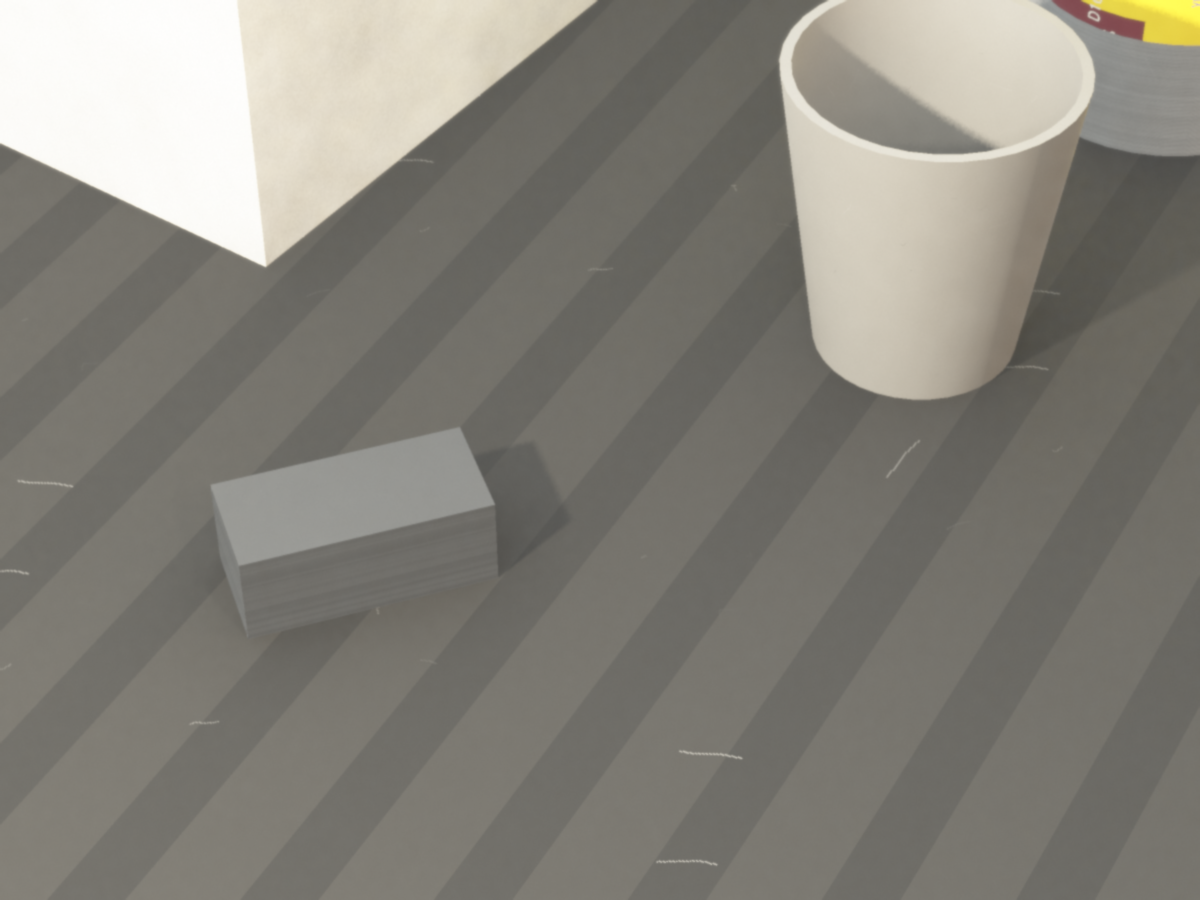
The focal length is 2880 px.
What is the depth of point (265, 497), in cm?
72.1
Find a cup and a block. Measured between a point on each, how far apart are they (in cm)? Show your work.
Cup: at (922, 223), depth: about 73.3 cm
Block: at (355, 532), depth: about 71.2 cm
Gap across the image: about 16.2 cm
Depth gap = 73.3 - 71.2 = 2.1 cm
Total distance = sqrt(gap across the image^2 + depth gap^2) = sqrt(16.2^2 + 2.1^2) = 16.3 cm
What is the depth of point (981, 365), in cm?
78.1
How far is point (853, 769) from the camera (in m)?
0.688
